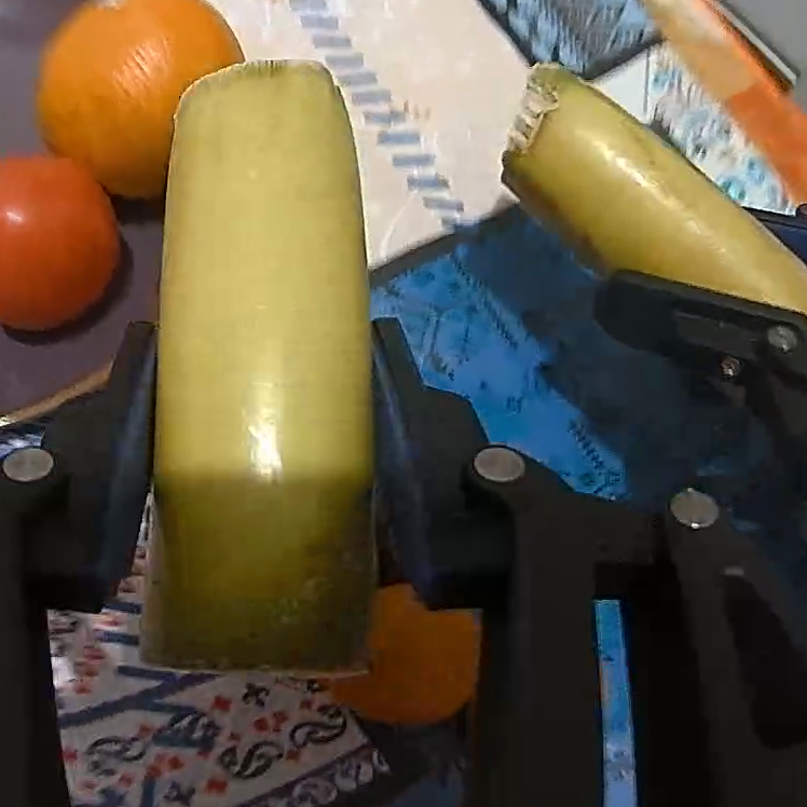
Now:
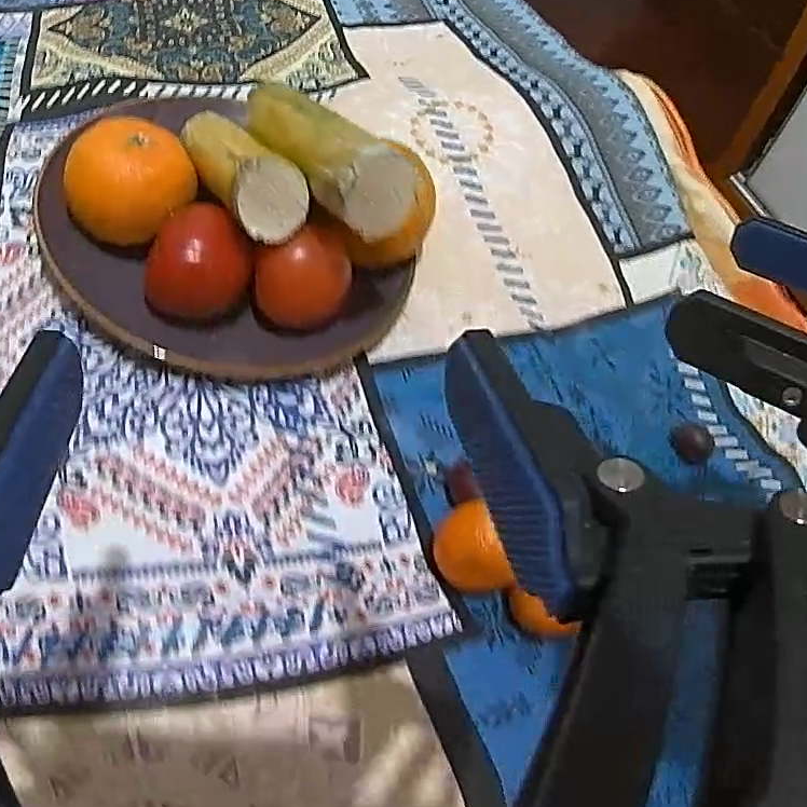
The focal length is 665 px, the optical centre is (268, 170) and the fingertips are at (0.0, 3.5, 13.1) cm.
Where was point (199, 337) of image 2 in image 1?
out of view
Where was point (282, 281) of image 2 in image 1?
out of view
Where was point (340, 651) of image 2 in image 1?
out of view
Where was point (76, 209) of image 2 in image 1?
out of view
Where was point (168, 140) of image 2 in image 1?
out of view
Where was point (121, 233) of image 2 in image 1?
out of view
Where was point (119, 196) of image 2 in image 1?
out of view
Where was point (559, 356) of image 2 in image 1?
[496, 265]
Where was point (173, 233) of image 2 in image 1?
out of view
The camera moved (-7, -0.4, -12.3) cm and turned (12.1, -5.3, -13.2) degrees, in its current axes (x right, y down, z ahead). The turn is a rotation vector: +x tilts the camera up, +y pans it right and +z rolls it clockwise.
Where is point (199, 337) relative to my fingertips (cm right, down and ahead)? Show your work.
Same point in image 1: out of view, so can't triangulate
Depth ≈ 28.4 cm
Right of the camera ≈ -3.0 cm
Down from the camera ≈ 7.3 cm
Offset = (right, down, depth) - fingertips = (-3.0, 7.3, 28.4) - (0.0, 3.5, 13.1) = (-3.0, 3.8, 15.3) cm
Would closing now pinch that exact spot? no
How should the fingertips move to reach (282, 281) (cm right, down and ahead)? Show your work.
Same point in image 1: out of view, so can't triangulate
Depth ≈ 28.1 cm
Right of the camera = (x - centre x) · depth / focal length = (282 - 268) · 28.1 / 665 = 0.6 cm
Down from the camera = (y - centre y) · depth / focal length = (281 - 170) · 28.1 / 665 = 4.7 cm
Offset = (right, down, depth) - fingertips = (0.6, 4.7, 28.1) - (0.0, 3.5, 13.1) = (0.6, 1.2, 15.0) cm
Would closing now pinch that exact spot? no
